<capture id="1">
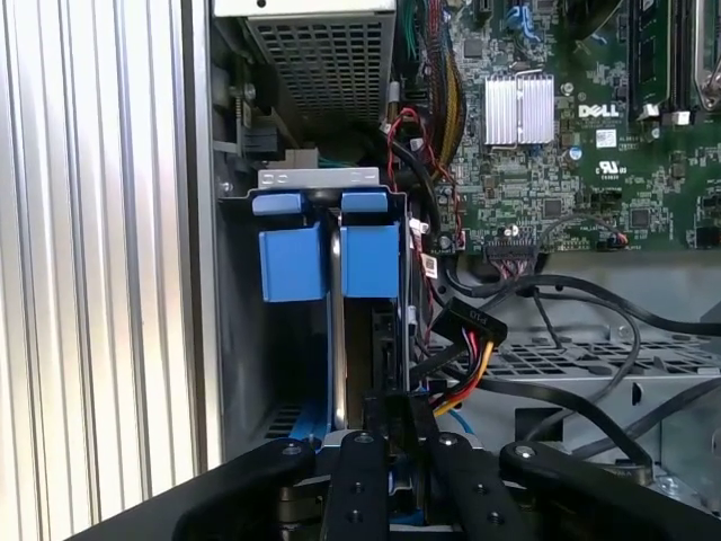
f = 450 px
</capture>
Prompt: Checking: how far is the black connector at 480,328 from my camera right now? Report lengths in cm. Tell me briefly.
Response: 16.7 centimetres.

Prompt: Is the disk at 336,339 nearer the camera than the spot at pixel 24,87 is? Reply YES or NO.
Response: YES

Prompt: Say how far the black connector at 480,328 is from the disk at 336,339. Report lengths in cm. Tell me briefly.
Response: Looks like 5.5 centimetres.

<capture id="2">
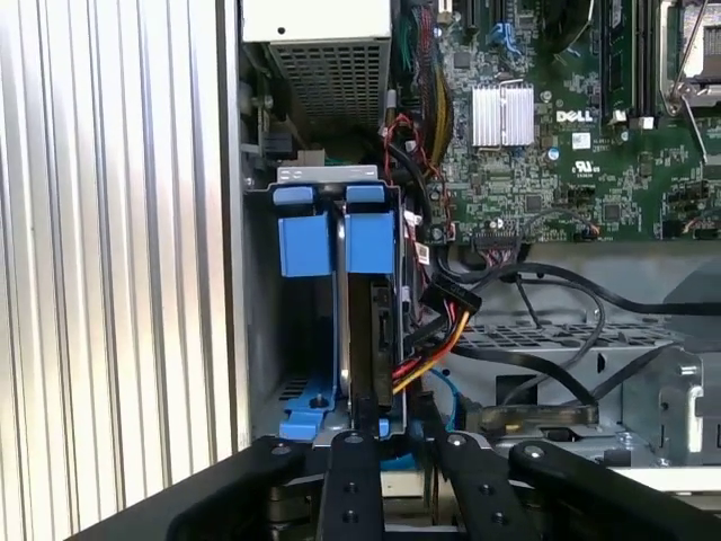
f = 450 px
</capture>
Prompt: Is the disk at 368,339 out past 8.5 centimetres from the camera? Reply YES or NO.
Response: YES

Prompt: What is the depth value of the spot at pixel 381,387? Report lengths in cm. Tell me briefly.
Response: Close to 19.6 centimetres.

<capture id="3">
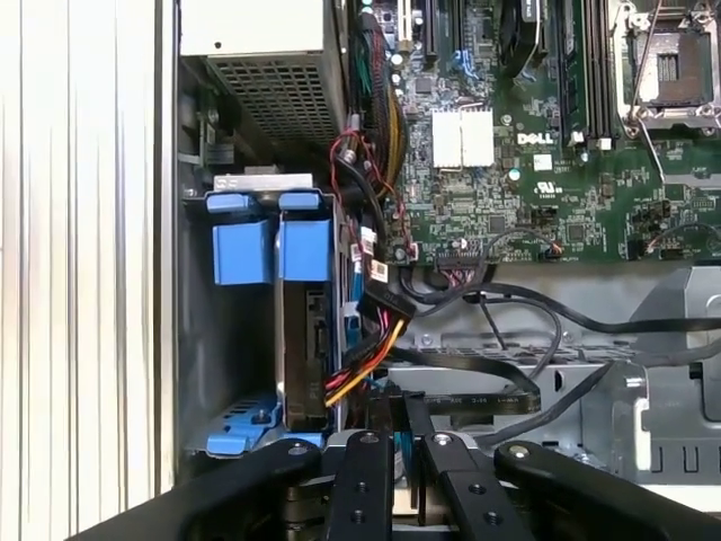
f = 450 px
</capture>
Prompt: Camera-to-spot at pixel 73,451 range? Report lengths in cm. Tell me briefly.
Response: About 34.7 centimetres from the camera.

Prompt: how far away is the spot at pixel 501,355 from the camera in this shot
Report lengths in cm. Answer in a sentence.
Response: The camera is 29.3 centimetres from the spot at pixel 501,355.

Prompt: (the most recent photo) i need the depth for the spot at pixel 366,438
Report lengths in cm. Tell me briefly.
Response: Maybe 11.2 centimetres.

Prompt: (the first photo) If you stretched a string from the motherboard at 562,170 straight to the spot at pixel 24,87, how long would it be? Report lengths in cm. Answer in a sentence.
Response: The distance is about 38.3 centimetres.

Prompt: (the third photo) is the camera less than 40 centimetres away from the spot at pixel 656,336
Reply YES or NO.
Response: YES

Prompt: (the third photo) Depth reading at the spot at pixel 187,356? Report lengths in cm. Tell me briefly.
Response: 20.8 centimetres or so.

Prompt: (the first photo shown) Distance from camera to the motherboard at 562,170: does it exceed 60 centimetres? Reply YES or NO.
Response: NO

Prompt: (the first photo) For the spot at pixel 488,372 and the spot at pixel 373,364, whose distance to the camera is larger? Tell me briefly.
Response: Looks like the spot at pixel 488,372.

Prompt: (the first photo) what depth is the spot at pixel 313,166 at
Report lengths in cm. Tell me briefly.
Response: Roughly 21.5 centimetres from the viewpoint.

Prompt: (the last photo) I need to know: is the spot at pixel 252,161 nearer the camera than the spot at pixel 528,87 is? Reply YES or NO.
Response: YES

